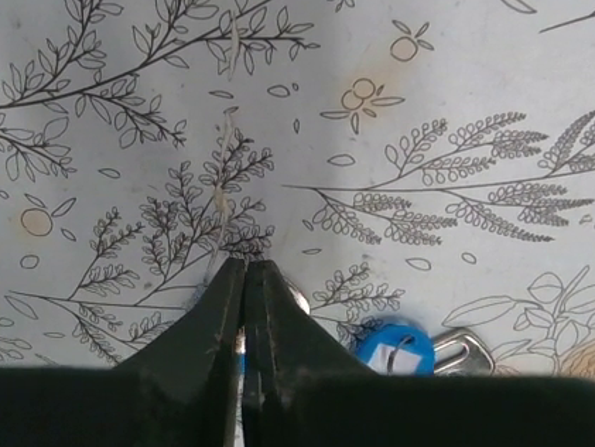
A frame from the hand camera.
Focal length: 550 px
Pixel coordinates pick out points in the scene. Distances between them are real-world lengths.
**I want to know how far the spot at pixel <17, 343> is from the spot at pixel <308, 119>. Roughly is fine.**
12 cm

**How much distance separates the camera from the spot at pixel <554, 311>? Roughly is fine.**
16 cm

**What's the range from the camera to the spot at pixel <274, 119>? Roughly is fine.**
14 cm

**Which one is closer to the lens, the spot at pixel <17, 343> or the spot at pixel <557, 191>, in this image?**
the spot at pixel <557, 191>

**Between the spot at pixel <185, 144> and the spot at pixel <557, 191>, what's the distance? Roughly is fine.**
9 cm

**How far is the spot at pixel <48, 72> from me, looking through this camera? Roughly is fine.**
13 cm

